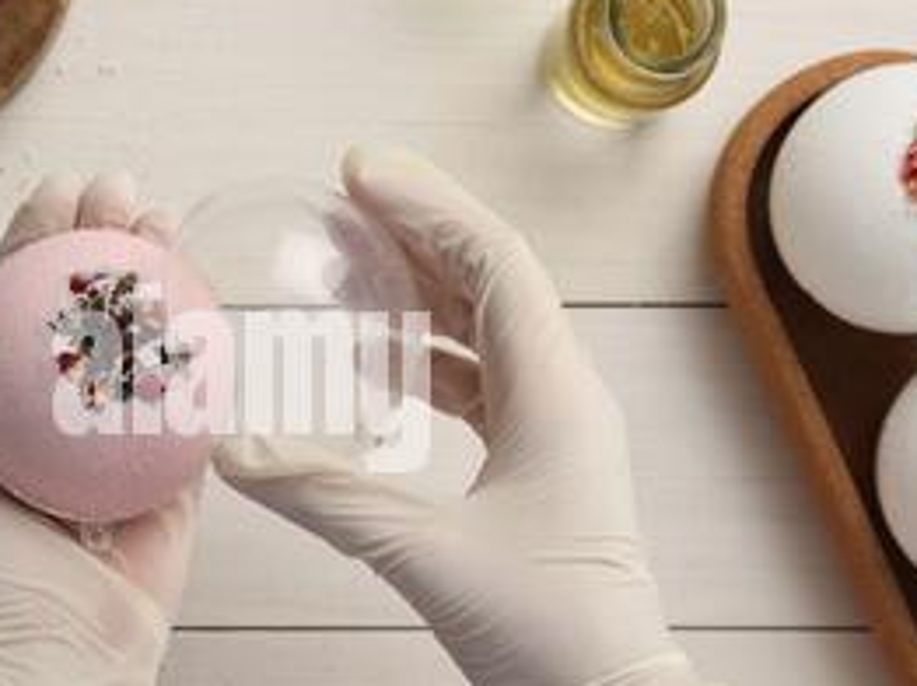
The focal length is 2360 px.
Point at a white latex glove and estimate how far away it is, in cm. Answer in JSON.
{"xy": [526, 537], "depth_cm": 61.8}
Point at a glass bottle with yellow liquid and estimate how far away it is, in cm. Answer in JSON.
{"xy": [638, 40], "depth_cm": 67.6}
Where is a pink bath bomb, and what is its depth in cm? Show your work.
Position in the image: (92, 376)
Edge pixels: (89, 523), (96, 232)
Apparent span = sqrt((96 - 89)**2 + (523 - 232)**2) = 291 px
Real span ~ 6.9 cm
Depth = focal length * real span / apparent span = 2360 * 6.9 / 291 = 56.0 cm
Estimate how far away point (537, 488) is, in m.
0.620
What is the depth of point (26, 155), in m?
0.689
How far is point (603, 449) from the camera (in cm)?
62.4
